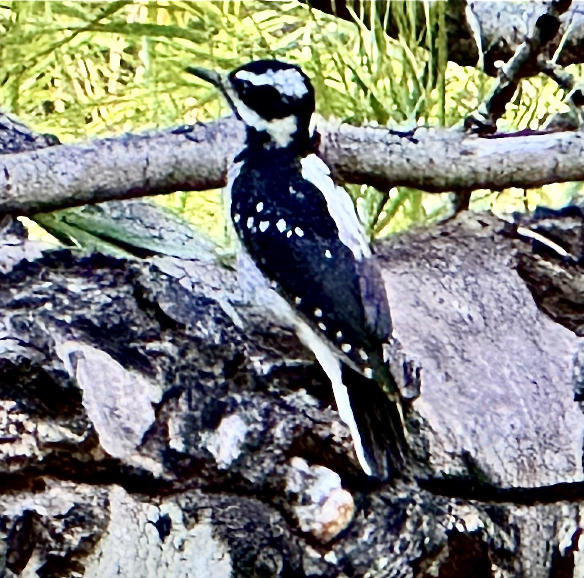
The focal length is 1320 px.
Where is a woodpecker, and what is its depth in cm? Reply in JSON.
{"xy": [312, 253], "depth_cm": 59.5}
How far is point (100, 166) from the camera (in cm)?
63.4
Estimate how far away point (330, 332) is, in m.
0.597
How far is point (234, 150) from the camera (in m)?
0.624
